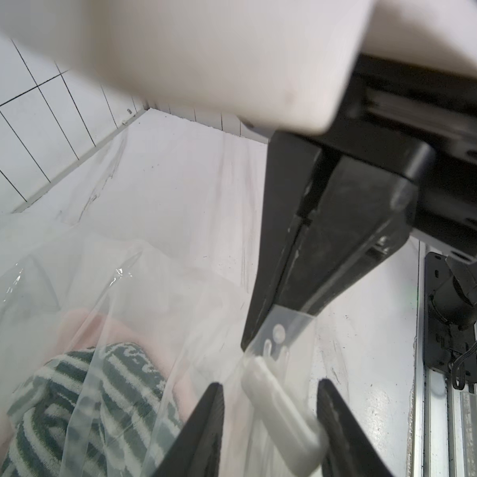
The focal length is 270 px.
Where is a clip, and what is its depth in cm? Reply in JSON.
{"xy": [278, 408], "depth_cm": 8.3}
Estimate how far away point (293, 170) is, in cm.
8.7
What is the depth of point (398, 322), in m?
0.409
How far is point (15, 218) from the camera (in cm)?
46.1
